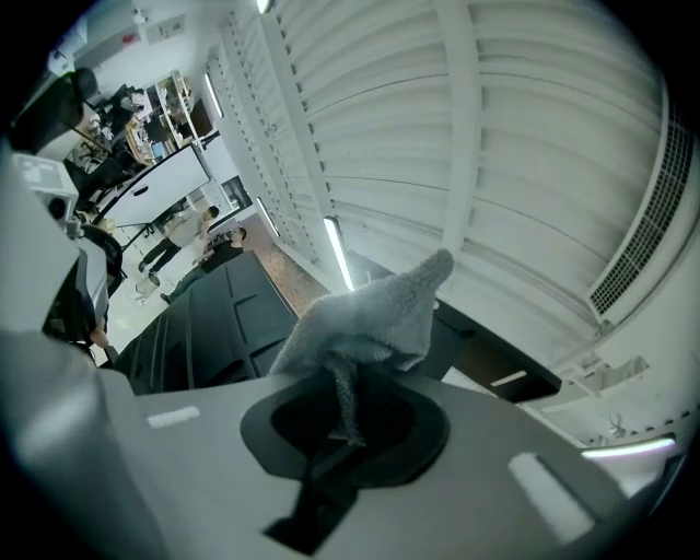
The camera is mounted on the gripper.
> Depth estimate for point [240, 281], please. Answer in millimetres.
418 millimetres
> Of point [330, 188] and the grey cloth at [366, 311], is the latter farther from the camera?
nope
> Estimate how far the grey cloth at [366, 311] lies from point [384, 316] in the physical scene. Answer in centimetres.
1.0 centimetres
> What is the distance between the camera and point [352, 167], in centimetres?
149.3 centimetres
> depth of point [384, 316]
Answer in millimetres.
88 millimetres
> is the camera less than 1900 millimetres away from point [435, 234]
yep
